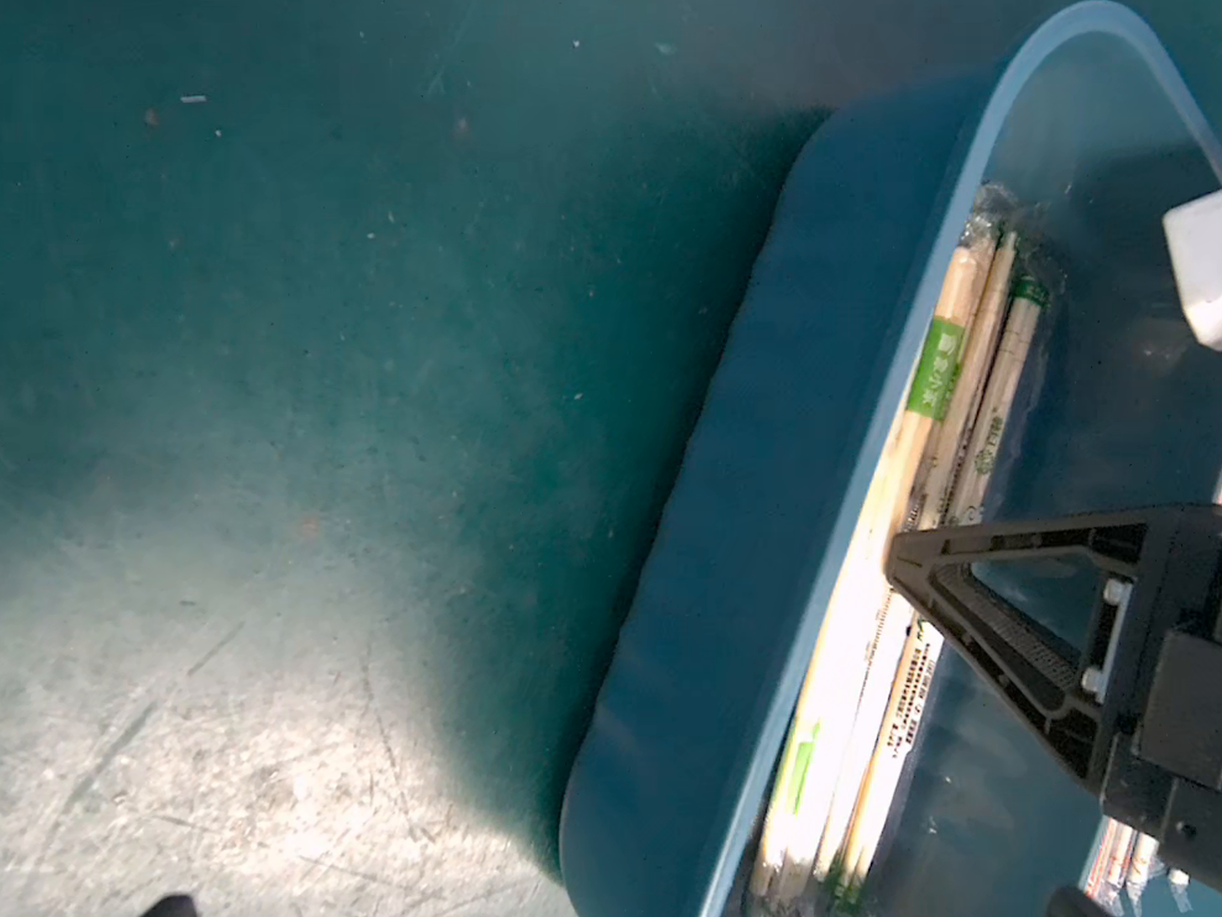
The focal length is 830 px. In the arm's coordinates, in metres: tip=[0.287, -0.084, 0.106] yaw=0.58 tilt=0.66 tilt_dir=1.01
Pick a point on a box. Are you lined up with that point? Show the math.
Box: at (732, 465)
Where the gripper would land if lowered vertically: (365, 579)
Offset right in the image ~ 0.074 m
Offset up in the image ~ 0.016 m
Image right, in the arm's axes = (cos(yaw), sin(yaw)) = (cos(0.58), sin(0.58)) = (0.836, 0.548)
Image up, in the arm's axes = (-sin(yaw), cos(yaw)) = (-0.548, 0.836)
Move = offset right * image right + offset up * image up = 0.074 * (0.836, 0.548) + 0.016 * (-0.548, 0.836) = (0.053, 0.054) m
Target = tip + move = (0.287, -0.084) + (0.053, 0.054) = (0.340, -0.030) m
Distance to move = sqrt(0.053**2 + 0.054**2) = 0.076 m
Lined up (within 0.02 m)? 0.076 >= 0.02, so no
